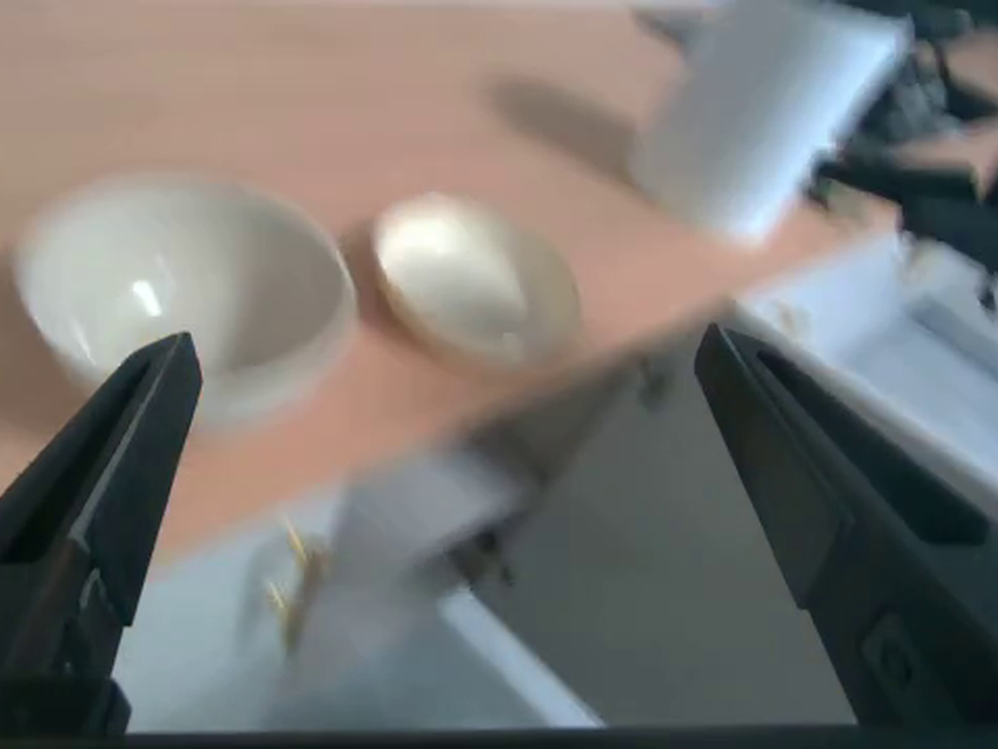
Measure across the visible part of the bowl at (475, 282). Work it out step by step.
True size ≈ 15.0 cm
Opposite edges: (375, 232), (577, 334)
Size in the image = √((577 − 375)² + (334 − 232)²) = 226 px
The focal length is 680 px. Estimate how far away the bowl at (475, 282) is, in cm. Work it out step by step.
Distance from the camera = focal length × true size ÷ size in the image = 680 × 15.0 ÷ 226 = 45.1 cm
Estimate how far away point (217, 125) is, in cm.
49.7
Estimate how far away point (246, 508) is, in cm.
32.6
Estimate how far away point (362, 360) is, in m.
0.400
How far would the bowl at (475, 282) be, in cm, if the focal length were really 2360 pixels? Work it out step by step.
Distance from the camera = focal length × true size ÷ size in the image = 2360 × 15.0 ÷ 226 = 156.6 cm
